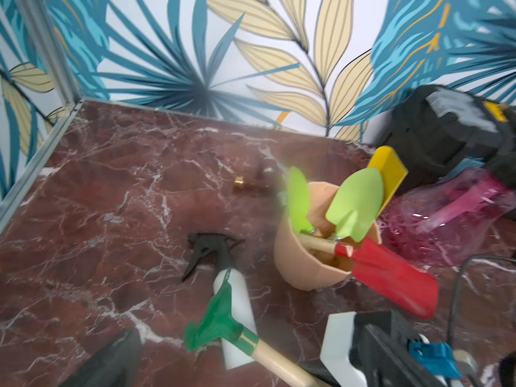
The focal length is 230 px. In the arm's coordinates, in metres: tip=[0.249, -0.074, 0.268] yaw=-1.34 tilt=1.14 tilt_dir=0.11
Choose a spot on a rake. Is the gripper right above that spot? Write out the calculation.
Rake: pixel (223, 321)
Where the gripper would land: (199, 374)
Error right in the image ≈ 0.009 m
Error up in the image ≈ 0.034 m
Image right, in the arm's axes = (cos(yaw), sin(yaw)) = (cos(-1.34), sin(-1.34)) = (0.229, -0.973)
Image up, in the arm's axes = (-sin(yaw), cos(yaw)) = (0.973, 0.229)
Move = error right × image right + error up × image up = 0.009 × (0.229, -0.973) + 0.034 × (0.973, 0.229) = (0.035, -0.001) m
New position = tip + move = (0.249, -0.074) + (0.035, -0.001) = (0.284, -0.075) m
Length of the move = √(0.035² + (-0.001)²) = 0.035 m
Lined up (within 0.02 m)? 0.035 ≥ 0.02, so no
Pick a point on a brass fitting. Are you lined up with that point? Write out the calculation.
Brass fitting: pixel (239, 183)
Where the gripper would land: (199, 374)
Error right in the image ≈ 0.039 m
Error up in the image ≈ 0.295 m
Image right, in the arm's axes = (cos(yaw), sin(yaw)) = (cos(-1.34), sin(-1.34)) = (0.229, -0.973)
Image up, in the arm's axes = (-sin(yaw), cos(yaw)) = (0.973, 0.229)
Move = error right × image right + error up × image up = 0.039 × (0.229, -0.973) + 0.295 × (0.973, 0.229) = (0.296, 0.030) m
New position = tip + move = (0.249, -0.074) + (0.296, 0.030) = (0.545, -0.044) m
Length of the move = √(0.296² + 0.030²) = 0.298 m
Lined up (within 0.02 m)? 0.298 ≥ 0.02, so no
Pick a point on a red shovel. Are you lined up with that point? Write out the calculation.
Red shovel: pixel (391, 275)
Where the gripper would land: (199, 374)
Error right in the image ≈ 0.205 m
Error up in the image ≈ 0.086 m
Image right, in the arm's axes = (cos(yaw), sin(yaw)) = (cos(-1.34), sin(-1.34)) = (0.229, -0.973)
Image up, in the arm's axes = (-sin(yaw), cos(yaw)) = (0.973, 0.229)
Move = error right × image right + error up × image up = 0.205 × (0.229, -0.973) + 0.086 × (0.973, 0.229) = (0.131, -0.180) m
New position = tip + move = (0.249, -0.074) + (0.131, -0.180) = (0.380, -0.254) m
Length of the move = √(0.131² + (-0.180)²) = 0.223 m
Lined up (within 0.02 m)? 0.223 ≥ 0.02, so no
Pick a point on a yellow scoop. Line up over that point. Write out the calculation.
Yellow scoop: pixel (387, 171)
Where the gripper would land: (199, 374)
Error right in the image ≈ 0.202 m
Error up in the image ≈ 0.196 m
Image right, in the arm's axes = (cos(yaw), sin(yaw)) = (cos(-1.34), sin(-1.34)) = (0.229, -0.973)
Image up, in the arm's axes = (-sin(yaw), cos(yaw)) = (0.973, 0.229)
Move = error right × image right + error up × image up = 0.202 × (0.229, -0.973) + 0.196 × (0.973, 0.229) = (0.237, -0.152) m
New position = tip + move = (0.249, -0.074) + (0.237, -0.152) = (0.486, -0.226) m
Length of the move = √(0.237² + (-0.152)²) = 0.282 m
Already lined up (within 0.02 m)? 0.282 ≥ 0.02, so no
